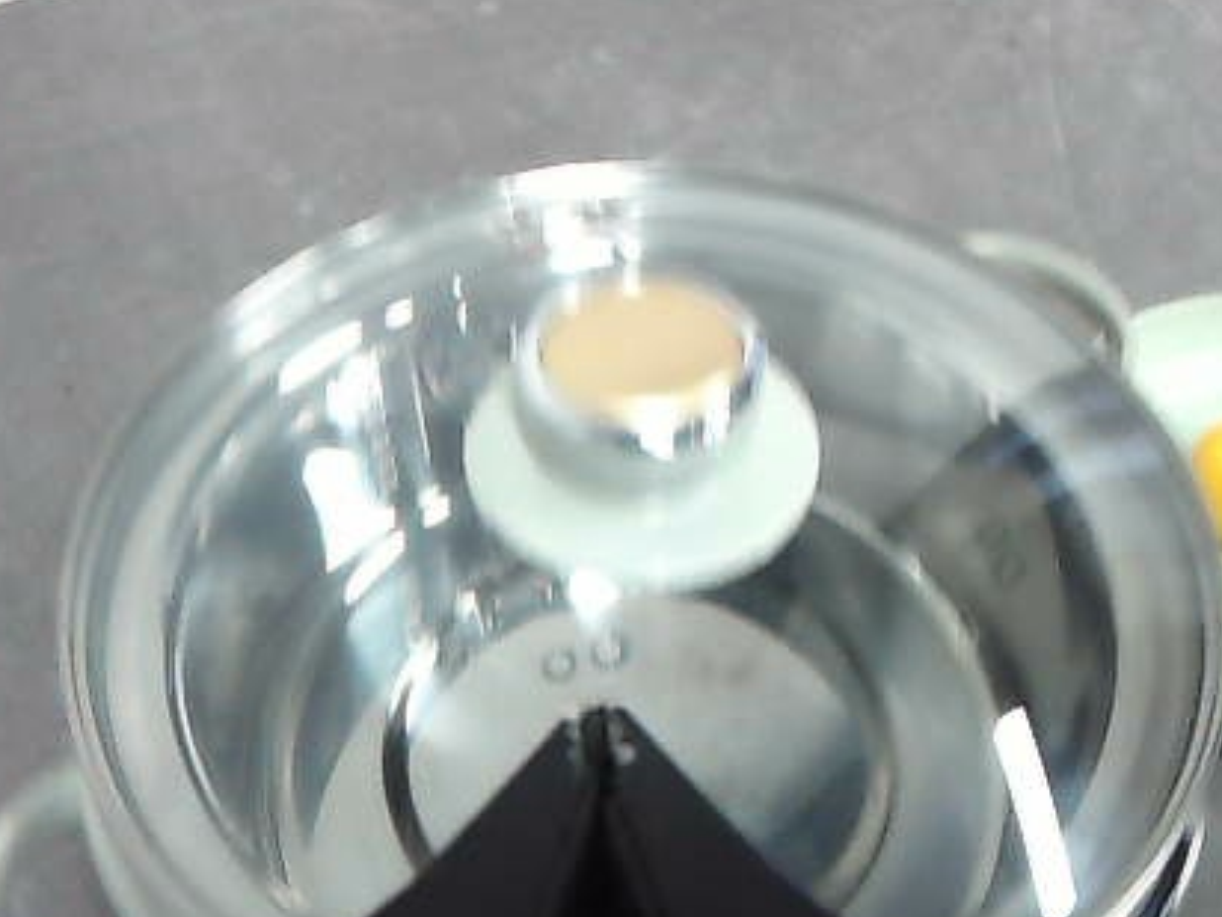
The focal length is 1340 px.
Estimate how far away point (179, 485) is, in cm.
31.5
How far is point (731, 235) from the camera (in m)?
0.358
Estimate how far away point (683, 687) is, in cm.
38.9
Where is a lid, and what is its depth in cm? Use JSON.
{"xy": [725, 458], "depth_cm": 24.5}
